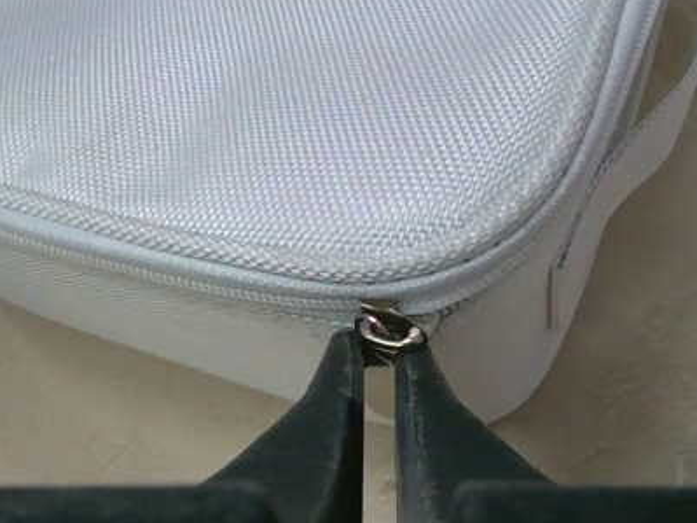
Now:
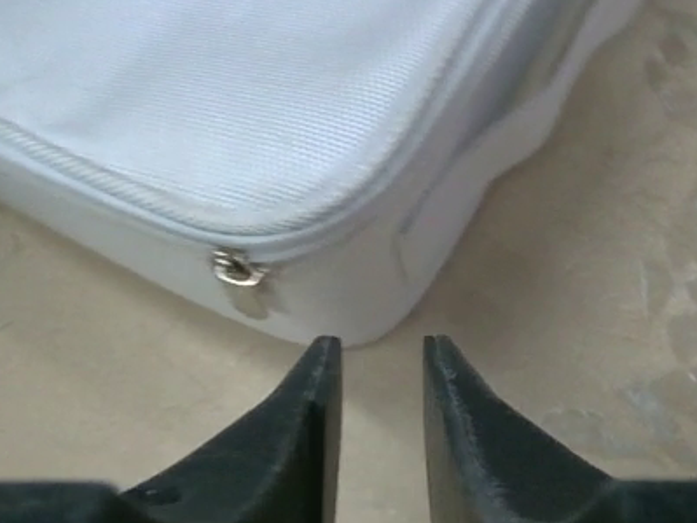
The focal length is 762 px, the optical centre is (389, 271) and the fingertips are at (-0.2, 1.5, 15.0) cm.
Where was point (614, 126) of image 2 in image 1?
[669, 275]
